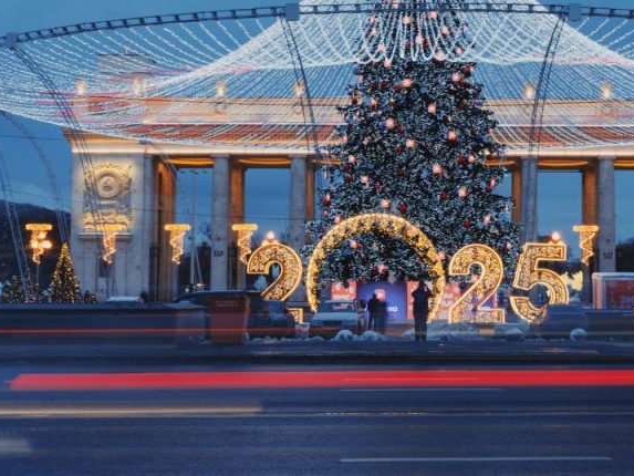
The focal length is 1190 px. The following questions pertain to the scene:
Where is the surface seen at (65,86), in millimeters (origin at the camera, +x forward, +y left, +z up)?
(38044, 7839, 4731)

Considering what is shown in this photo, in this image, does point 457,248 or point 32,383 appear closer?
point 32,383

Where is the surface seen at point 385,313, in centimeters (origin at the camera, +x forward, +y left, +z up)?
(3386, -195, -216)

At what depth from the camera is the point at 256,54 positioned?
3544cm

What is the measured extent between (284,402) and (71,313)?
109 inches

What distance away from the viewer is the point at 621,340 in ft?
74.8

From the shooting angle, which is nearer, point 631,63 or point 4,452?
point 4,452

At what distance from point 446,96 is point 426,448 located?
92.7 ft

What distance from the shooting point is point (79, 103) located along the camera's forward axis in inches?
1636

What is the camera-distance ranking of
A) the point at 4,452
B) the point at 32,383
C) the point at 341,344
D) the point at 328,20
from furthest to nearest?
1. the point at 328,20
2. the point at 341,344
3. the point at 32,383
4. the point at 4,452

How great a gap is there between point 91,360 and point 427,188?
24987mm

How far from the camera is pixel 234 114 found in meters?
71.7

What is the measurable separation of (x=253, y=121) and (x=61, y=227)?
25.5m

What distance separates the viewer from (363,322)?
36344 millimetres

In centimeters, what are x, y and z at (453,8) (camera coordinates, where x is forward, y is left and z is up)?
(3340, -383, 647)

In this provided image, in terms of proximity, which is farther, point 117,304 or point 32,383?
point 117,304

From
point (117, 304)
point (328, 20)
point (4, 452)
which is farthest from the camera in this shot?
point (328, 20)

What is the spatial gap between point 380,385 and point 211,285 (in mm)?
59624

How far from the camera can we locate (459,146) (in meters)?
37.9

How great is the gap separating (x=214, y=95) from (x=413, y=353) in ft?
129

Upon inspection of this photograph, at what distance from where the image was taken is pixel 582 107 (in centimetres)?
6887

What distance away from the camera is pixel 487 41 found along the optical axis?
40.0 m

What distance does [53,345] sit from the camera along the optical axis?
13.9 meters
